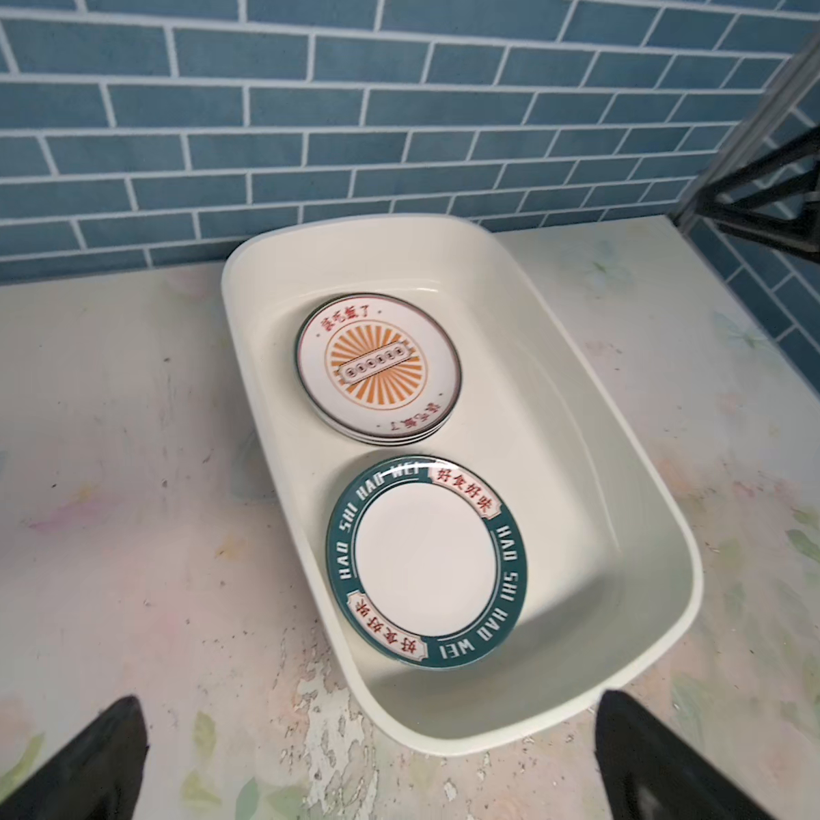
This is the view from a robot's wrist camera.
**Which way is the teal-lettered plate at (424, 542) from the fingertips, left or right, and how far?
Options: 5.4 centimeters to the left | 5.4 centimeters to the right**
5.4 centimeters to the right

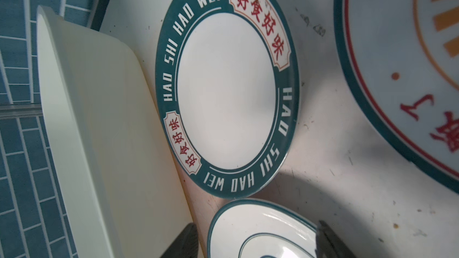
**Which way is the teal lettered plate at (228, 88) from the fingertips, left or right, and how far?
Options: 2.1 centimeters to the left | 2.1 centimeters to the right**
2.1 centimeters to the left

